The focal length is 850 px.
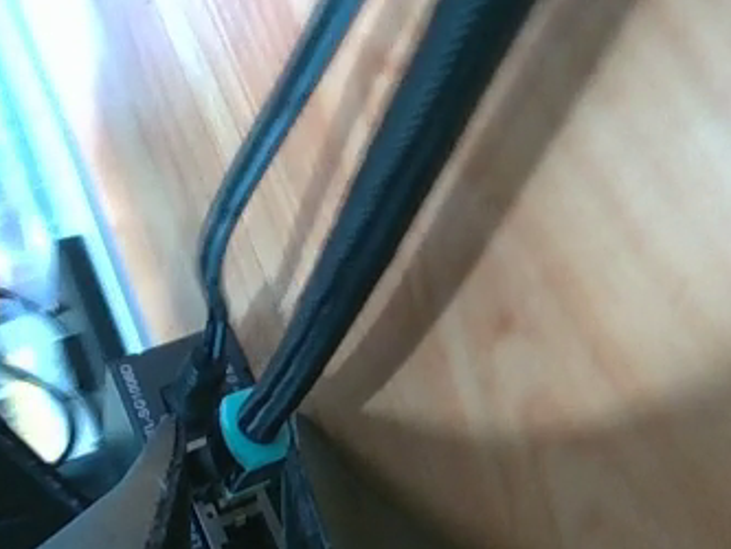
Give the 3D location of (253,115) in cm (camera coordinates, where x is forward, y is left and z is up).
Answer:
(12.5, 1.7, 2.3)

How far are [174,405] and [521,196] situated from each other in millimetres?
88

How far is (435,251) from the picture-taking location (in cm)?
9.2

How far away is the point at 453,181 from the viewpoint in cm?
8.5

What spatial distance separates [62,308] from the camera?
301mm

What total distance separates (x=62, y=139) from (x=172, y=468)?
0.620 ft

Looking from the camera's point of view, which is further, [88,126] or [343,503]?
[88,126]

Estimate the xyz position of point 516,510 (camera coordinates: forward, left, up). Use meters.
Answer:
(0.093, -0.016, -0.025)

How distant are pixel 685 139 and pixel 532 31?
0.016 metres

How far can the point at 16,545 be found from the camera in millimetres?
176

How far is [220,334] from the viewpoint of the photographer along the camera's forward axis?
15.0cm

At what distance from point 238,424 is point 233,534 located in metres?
0.025

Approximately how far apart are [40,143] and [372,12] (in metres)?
0.245

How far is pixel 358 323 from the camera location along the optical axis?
11.5 cm

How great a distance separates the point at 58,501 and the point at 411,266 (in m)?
0.125

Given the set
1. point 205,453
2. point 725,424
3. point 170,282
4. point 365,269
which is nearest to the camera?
point 725,424

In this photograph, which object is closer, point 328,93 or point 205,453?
point 328,93

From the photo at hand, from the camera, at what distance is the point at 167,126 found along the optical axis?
16.5 cm

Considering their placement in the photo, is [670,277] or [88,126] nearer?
[670,277]

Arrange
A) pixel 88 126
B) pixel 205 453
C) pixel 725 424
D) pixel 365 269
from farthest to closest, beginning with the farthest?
1. pixel 88 126
2. pixel 205 453
3. pixel 365 269
4. pixel 725 424

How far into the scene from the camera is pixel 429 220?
92 millimetres

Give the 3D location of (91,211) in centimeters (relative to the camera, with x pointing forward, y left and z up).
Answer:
(27.0, 8.9, 2.1)

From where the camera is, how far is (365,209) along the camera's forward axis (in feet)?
0.276
